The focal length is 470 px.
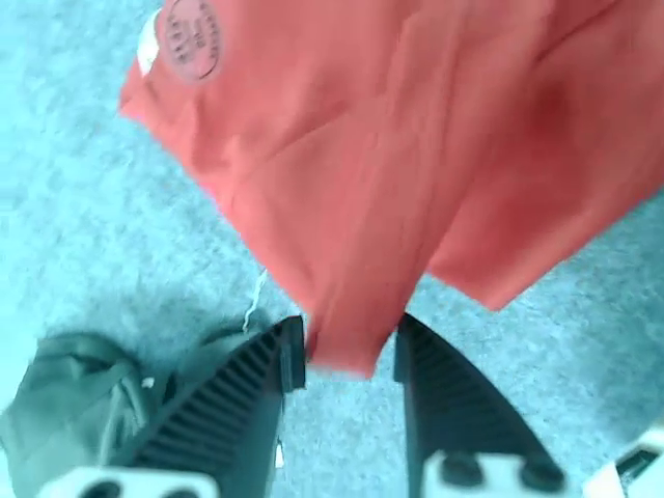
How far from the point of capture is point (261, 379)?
106mm

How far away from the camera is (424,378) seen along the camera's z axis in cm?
10.3

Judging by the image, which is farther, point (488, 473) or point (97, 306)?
point (97, 306)

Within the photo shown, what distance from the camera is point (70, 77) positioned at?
0.248m

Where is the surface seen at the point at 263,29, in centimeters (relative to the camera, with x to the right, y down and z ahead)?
(-2.5, -8.2, 17.4)

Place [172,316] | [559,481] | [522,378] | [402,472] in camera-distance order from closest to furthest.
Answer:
1. [559,481]
2. [522,378]
3. [402,472]
4. [172,316]

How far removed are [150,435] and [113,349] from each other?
211 millimetres

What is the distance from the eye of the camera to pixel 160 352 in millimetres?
268

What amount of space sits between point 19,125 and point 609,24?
0.959 feet

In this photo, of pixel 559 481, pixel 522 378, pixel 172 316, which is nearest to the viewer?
pixel 559 481

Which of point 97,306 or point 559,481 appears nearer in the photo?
point 559,481

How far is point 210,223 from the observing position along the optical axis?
0.781 ft

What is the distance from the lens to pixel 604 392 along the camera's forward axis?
0.193 metres

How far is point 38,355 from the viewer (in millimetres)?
283

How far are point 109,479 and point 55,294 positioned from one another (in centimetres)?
25.3

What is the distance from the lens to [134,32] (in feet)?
0.755

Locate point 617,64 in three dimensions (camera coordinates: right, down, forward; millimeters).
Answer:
(94, -61, 153)

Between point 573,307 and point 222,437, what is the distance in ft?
0.517

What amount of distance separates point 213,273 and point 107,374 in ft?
0.221

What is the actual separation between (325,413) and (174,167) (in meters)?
0.147

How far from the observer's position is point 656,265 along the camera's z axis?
0.584 feet

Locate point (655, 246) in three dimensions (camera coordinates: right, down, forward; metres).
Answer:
(0.122, -0.001, 0.177)

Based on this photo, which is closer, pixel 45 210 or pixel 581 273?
pixel 581 273
